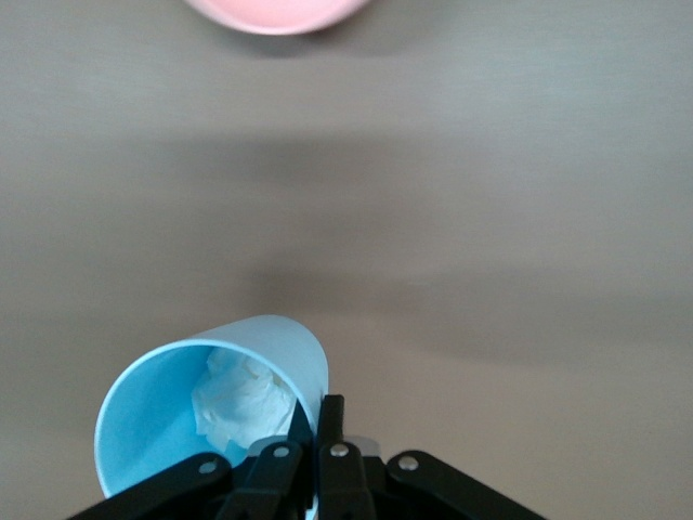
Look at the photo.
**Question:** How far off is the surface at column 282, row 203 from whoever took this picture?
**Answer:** 29.5 centimetres

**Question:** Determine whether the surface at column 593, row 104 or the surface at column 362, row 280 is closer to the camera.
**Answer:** the surface at column 593, row 104

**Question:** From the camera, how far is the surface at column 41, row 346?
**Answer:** 37.5 centimetres

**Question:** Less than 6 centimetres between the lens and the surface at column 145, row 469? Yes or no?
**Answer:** no

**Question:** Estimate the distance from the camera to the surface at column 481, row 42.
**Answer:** 24.3 centimetres

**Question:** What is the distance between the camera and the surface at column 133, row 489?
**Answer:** 10.0 centimetres

